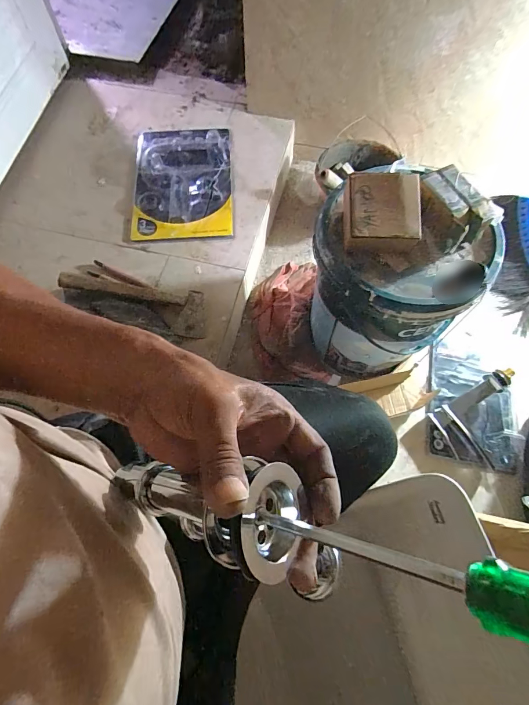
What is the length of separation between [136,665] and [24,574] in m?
0.10

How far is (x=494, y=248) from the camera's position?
59.9cm

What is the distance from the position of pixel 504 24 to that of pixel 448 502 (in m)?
1.06

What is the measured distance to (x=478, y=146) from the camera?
3.467 ft

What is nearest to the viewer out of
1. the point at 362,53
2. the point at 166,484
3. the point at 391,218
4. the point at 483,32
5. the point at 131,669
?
the point at 131,669

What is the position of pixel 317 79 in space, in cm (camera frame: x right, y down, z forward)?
(15.0, -76.9, 103.1)

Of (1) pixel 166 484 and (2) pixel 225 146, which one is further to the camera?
(2) pixel 225 146

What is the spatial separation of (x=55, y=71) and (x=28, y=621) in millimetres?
1457

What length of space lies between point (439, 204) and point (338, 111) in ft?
2.22

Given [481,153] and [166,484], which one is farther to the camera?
[481,153]

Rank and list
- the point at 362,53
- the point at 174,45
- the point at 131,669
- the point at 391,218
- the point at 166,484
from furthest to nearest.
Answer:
the point at 174,45
the point at 362,53
the point at 391,218
the point at 166,484
the point at 131,669

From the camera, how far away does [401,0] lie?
2.788ft

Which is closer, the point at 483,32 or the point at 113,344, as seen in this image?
the point at 113,344

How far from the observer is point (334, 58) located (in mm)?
974

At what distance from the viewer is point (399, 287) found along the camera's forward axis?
0.59 m

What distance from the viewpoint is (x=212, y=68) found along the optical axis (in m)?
1.19

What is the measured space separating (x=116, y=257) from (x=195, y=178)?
12.06 inches

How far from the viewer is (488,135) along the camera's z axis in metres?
1.03

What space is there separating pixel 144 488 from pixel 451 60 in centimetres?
118.7

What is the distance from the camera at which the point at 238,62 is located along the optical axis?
1131mm

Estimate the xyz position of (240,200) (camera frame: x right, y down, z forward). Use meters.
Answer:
(-0.064, -0.405, 0.976)

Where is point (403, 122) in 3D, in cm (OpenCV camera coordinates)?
(40.0, -66.2, 105.4)

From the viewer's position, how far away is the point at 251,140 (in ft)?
3.46
